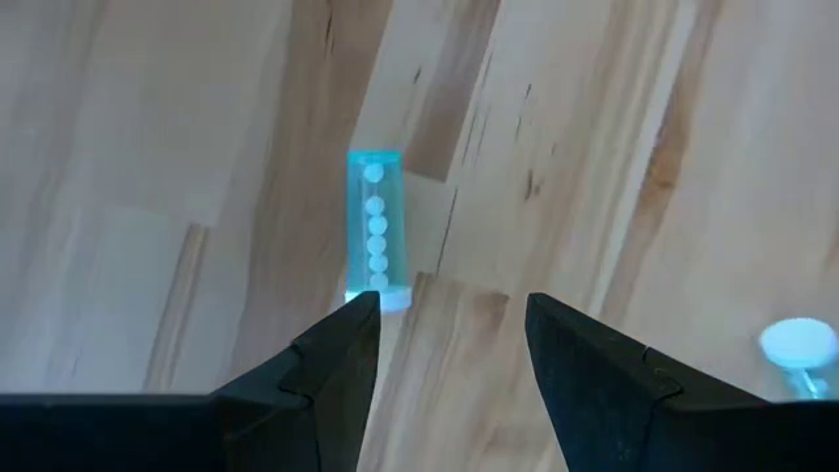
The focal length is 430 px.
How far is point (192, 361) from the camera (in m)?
0.187
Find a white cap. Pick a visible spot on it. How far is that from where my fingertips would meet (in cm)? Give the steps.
Where the fingertips would meet: pixel (461, 313), depth ≈ 11.0 cm
White cap: pixel (800, 342), depth ≈ 20.8 cm
Ahead = object depth - fingertip depth = 20.8 - 11.0 = 9.8 cm
Right of the fingertips ≈ 17.8 cm
Down from the fingertips ≈ 3.2 cm
Total distance = √(ahead² + right² + down²) = √(9.8² + 17.8² + 3.2²) = 20.6 cm
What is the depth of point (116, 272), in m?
0.181
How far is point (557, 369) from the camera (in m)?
0.088
